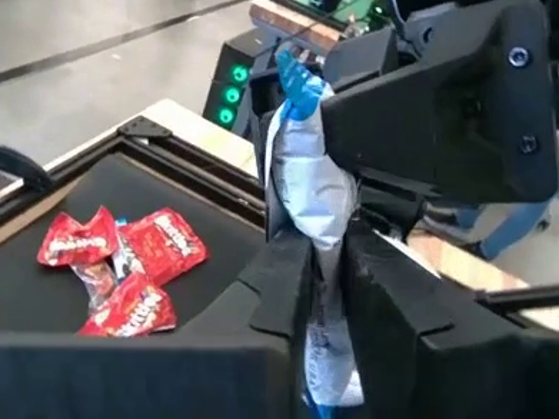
In terms of width, is the red pack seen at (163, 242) smaller than 4 cm? Yes or no?
No.
In the picture, would the red candy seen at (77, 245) be moved right or left to get to the red pack?
Right.
